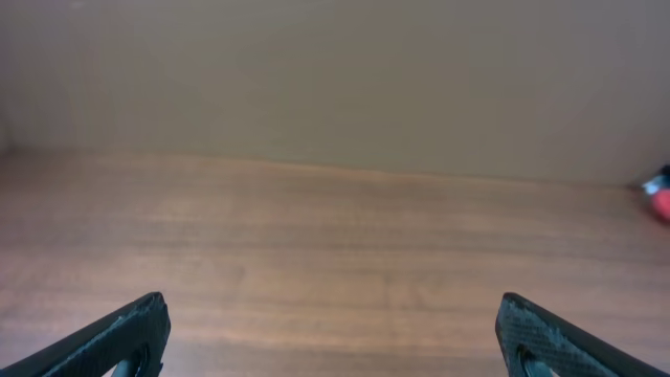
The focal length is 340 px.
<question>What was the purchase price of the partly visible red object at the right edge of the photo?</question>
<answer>The photo cannot show its price.</answer>
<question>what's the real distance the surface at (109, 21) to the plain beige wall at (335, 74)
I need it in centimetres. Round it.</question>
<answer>35 centimetres</answer>
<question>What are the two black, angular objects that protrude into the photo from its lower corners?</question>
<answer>They are the fingers of the gripper that carries the camera.</answer>
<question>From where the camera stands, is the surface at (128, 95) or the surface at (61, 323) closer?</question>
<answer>the surface at (61, 323)</answer>
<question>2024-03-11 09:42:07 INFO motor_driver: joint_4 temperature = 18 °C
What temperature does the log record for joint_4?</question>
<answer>The log records a temperature of 18 °C for joint_4.</answer>
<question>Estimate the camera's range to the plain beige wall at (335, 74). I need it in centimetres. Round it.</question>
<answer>55 centimetres</answer>
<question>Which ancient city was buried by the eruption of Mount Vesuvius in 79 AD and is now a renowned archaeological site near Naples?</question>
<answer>The city was Pompeii.</answer>
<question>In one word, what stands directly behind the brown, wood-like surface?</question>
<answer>Wall</answer>
